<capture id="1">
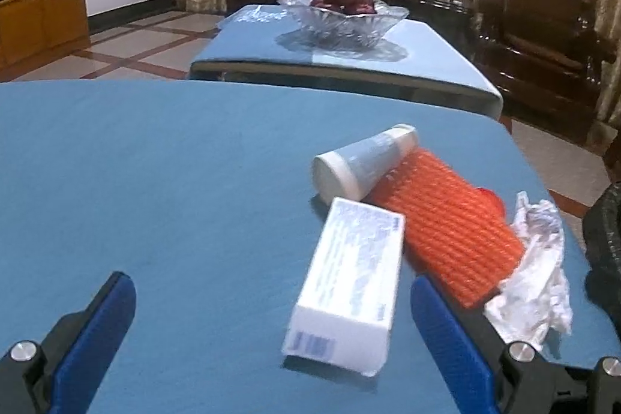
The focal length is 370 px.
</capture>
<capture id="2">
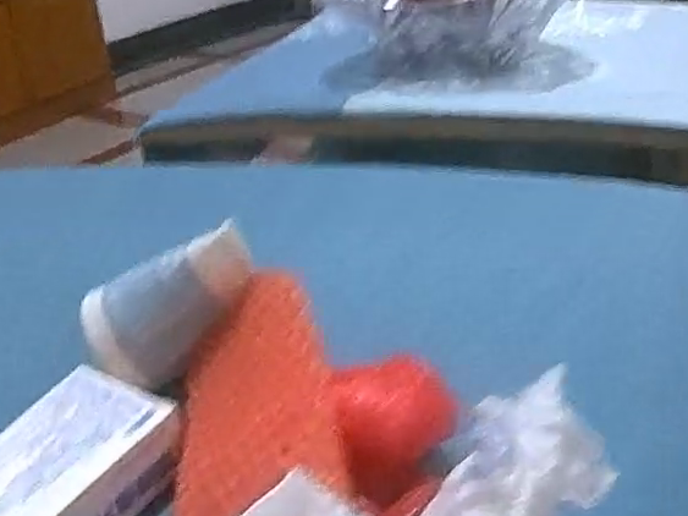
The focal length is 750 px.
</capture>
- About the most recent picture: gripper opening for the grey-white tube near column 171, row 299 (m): 0.041
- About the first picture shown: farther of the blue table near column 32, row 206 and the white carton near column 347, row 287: blue table
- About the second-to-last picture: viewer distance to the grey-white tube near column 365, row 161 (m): 0.277
